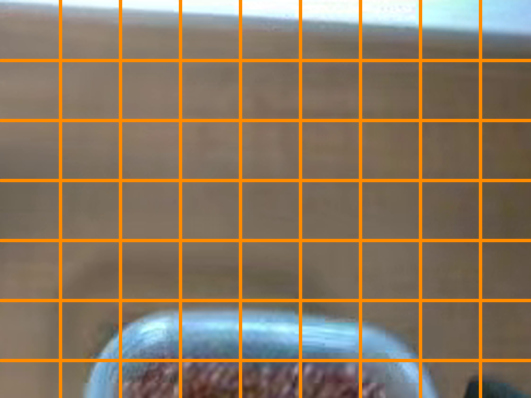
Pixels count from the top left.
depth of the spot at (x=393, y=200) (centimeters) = 43.9
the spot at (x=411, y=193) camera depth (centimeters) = 44.5
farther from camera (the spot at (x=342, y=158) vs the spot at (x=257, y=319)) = spot at (x=342, y=158)
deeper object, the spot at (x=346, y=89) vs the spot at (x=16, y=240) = spot at (x=346, y=89)
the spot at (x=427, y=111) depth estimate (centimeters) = 48.6
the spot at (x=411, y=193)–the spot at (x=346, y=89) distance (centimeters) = 9.8
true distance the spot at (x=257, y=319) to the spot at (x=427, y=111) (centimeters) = 25.6
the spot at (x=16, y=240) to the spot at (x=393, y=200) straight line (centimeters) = 25.5
